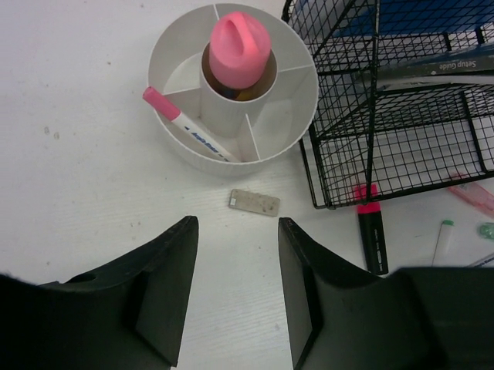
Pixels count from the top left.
Working up from the photo's lower edge, would the pink marker near (181, 119) be met sooner than the pink-capped bottle near (240, 50)? yes
In top-left-origin pixel coordinates, would checking whether the y of the pink marker near (181, 119) exceeds the y of the pink-capped bottle near (240, 50) return true? yes
